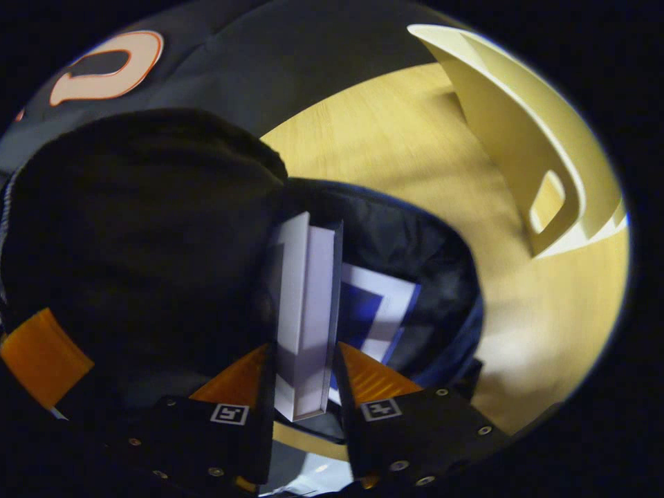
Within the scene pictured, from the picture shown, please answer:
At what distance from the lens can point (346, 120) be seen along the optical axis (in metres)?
0.356

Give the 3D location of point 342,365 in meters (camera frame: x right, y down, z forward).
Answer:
(0.008, 0.076, 0.113)

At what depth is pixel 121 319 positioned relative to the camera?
0.065 metres

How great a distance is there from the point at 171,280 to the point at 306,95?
1.647ft

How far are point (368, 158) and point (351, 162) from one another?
0.031m

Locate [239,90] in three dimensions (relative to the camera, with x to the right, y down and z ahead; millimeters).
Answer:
(-174, -386, 327)

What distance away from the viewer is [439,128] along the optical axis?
0.249 m

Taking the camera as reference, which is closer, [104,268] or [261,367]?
[104,268]

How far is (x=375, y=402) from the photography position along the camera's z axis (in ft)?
0.209

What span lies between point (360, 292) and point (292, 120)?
1.573 ft

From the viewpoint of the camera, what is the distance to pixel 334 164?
1.146 feet

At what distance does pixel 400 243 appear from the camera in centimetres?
22.8

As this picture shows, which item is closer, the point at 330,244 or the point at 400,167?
the point at 330,244

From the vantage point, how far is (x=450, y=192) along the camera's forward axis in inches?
9.25

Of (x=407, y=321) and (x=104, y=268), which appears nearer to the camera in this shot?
(x=104, y=268)

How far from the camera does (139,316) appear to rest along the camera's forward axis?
74 millimetres

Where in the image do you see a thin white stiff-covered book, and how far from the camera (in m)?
[304,311], 0.138 m

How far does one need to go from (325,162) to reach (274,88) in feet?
0.784
